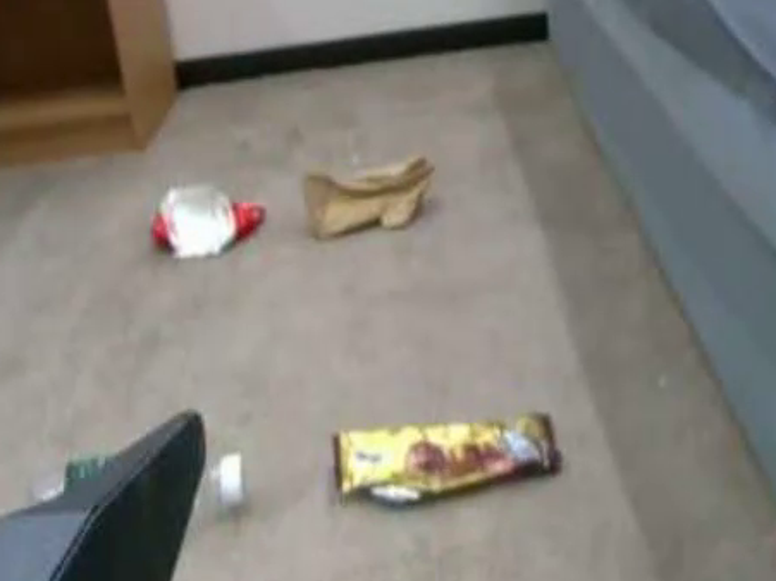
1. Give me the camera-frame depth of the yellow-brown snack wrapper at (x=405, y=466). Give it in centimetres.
76.6 cm
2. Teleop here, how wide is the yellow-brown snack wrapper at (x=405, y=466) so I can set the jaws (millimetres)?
61 mm
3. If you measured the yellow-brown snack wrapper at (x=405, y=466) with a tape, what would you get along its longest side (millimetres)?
200 mm
